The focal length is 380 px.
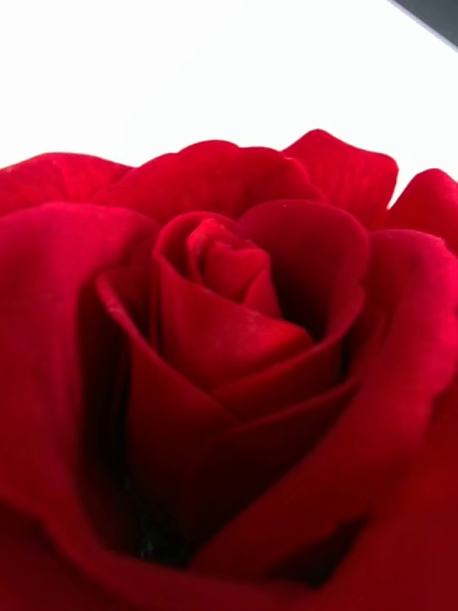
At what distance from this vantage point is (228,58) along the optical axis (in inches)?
9.91

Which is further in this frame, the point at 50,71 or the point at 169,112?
the point at 169,112

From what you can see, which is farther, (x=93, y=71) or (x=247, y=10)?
(x=247, y=10)

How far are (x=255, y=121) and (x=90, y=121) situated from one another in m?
0.118

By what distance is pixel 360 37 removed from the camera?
1.017ft

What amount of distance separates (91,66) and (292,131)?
151mm

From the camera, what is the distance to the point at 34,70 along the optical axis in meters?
0.196

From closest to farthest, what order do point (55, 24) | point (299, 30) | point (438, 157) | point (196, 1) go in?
point (55, 24) → point (196, 1) → point (299, 30) → point (438, 157)

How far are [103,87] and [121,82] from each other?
0.012 m

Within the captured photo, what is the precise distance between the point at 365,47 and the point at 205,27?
6.20 inches

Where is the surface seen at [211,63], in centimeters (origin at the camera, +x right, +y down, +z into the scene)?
(-0.8, -16.1, 24.6)

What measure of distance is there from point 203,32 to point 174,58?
0.094 feet

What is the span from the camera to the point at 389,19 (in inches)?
12.79

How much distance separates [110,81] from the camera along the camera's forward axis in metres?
0.216

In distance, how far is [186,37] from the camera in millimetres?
234

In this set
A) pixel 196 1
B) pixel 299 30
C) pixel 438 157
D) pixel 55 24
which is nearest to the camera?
pixel 55 24

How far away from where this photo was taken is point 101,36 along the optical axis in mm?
210

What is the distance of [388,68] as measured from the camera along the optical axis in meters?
0.334

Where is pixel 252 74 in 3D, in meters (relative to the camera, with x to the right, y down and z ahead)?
(0.020, -0.164, 0.263)

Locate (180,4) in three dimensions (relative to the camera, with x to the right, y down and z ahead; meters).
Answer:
(-0.027, -0.187, 0.229)

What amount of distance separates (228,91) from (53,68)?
11.2cm

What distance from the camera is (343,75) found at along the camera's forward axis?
308 mm

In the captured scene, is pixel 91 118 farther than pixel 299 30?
No
